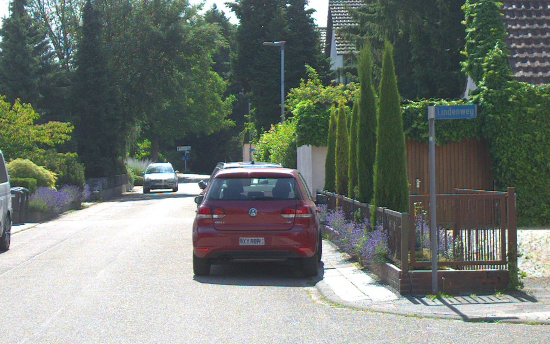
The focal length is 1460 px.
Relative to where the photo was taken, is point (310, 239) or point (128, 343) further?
point (310, 239)

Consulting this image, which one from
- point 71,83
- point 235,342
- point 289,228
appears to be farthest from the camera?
point 71,83

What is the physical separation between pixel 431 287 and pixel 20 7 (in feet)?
156

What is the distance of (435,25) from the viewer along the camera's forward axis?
55.2 meters

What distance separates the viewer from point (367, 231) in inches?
815

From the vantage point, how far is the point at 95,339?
42.3ft

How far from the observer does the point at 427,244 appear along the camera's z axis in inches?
717

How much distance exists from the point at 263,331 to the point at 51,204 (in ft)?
88.6

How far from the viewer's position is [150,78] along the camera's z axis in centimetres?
6949

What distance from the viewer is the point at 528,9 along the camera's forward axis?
33.2 m

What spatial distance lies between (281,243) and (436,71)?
36.8 metres

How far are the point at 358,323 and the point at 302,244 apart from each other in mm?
5442

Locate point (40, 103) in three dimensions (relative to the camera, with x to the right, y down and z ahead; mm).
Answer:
(-8560, -2482, 53150)

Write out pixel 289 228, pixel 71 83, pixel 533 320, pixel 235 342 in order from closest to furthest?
pixel 235 342
pixel 533 320
pixel 289 228
pixel 71 83

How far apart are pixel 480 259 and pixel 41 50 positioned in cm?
4569

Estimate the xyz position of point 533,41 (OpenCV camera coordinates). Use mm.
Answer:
(5718, -2862, 32429)

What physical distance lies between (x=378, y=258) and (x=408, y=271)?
1733mm

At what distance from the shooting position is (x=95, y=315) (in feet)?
48.9

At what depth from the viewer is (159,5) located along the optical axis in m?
69.9

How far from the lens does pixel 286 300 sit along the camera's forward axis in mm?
16589

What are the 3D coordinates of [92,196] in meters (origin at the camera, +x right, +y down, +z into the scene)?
(-6.20, 0.82, 49.41)

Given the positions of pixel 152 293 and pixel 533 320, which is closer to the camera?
pixel 533 320

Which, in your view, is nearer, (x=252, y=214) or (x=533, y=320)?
(x=533, y=320)
